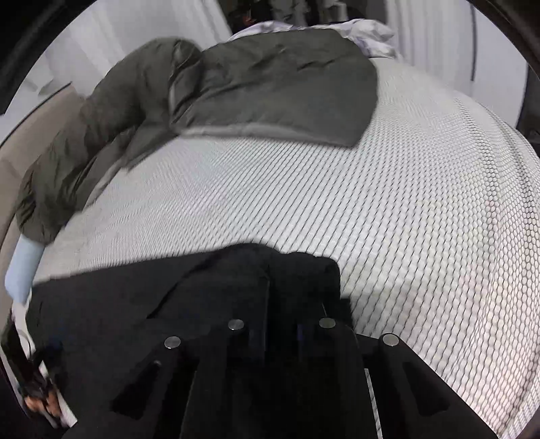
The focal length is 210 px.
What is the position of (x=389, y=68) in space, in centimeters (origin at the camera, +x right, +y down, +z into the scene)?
(37.4, -55.3, 46.4)

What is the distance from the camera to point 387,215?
0.715ft

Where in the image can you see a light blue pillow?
(23,267)

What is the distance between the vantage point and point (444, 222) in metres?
0.189

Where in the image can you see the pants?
(135,304)

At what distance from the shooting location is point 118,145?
498mm

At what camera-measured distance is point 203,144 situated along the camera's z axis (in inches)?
16.76

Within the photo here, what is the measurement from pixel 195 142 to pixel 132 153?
24.5 cm

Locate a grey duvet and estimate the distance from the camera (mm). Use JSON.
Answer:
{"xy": [253, 84], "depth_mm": 455}

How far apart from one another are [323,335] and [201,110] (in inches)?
21.92

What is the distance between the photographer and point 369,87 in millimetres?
388

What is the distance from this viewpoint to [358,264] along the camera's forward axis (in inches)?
7.83

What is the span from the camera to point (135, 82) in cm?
39.8

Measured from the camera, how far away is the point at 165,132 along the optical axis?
18.84 inches

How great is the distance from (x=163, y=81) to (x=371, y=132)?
553 mm

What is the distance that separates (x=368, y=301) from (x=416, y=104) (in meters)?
0.439

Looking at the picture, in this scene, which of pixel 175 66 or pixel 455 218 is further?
pixel 175 66

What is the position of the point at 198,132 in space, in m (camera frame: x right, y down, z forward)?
(-0.192, -0.245, 0.442)

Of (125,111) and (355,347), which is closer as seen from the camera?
(355,347)

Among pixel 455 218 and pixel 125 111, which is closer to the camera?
pixel 455 218
